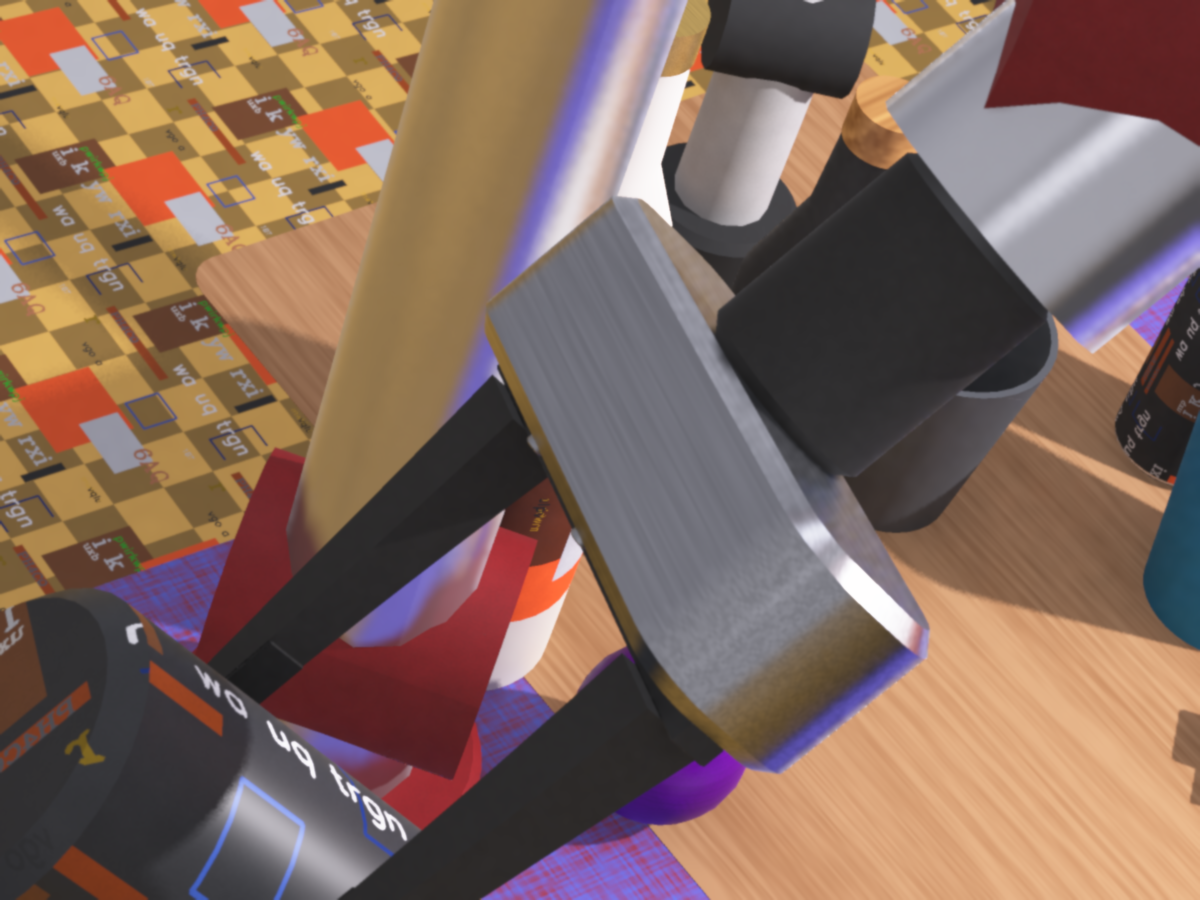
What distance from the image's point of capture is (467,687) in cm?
113.3

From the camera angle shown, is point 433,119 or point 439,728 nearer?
point 433,119

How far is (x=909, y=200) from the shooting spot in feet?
2.285

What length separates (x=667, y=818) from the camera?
1.243 metres

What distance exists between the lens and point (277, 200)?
2.366 m

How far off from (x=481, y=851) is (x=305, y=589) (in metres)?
0.105

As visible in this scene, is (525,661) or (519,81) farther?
(525,661)

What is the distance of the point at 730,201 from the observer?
1.445 metres

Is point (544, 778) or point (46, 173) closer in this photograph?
point (544, 778)

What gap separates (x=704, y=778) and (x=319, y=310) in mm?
288

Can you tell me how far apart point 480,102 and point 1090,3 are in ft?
1.009

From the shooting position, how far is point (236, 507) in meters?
2.167

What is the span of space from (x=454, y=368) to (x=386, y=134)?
4.716 ft

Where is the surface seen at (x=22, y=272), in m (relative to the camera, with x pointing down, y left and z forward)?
(-0.115, 0.373, 2.257)

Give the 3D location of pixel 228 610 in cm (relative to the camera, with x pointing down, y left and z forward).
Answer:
(5.2, 12.0, 113.2)

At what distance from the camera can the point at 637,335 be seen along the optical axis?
2.369 ft

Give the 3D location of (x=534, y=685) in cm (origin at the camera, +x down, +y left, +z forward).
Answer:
(8.8, 2.4, 130.3)

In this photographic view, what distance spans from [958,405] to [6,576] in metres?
0.897

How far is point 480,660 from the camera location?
1132 millimetres

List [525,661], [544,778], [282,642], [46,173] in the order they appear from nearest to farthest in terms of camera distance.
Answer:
[544,778] < [282,642] < [525,661] < [46,173]

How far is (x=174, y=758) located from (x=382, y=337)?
1.122 ft

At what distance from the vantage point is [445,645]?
1.132 m

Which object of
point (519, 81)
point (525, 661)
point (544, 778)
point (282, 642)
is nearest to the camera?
point (544, 778)
